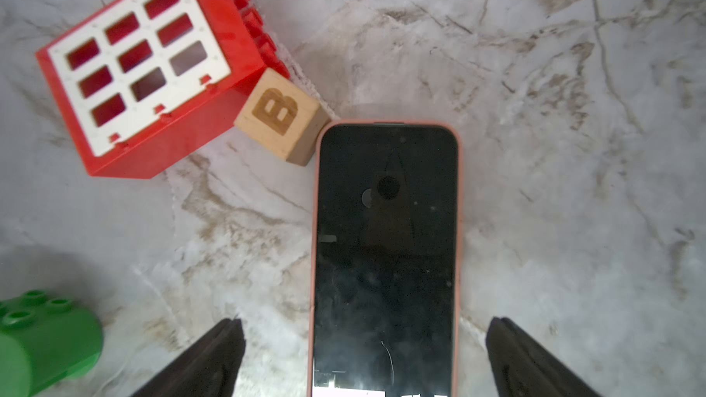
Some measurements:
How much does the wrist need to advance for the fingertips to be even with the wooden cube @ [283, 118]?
0.053 m
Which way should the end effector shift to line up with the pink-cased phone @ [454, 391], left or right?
right
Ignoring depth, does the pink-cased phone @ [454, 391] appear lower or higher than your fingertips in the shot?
lower
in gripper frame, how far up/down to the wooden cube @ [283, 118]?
up: 0.060 m
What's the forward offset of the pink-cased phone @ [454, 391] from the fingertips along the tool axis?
0.009 m
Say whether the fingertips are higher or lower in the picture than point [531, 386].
higher
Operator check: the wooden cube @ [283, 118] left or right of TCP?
left
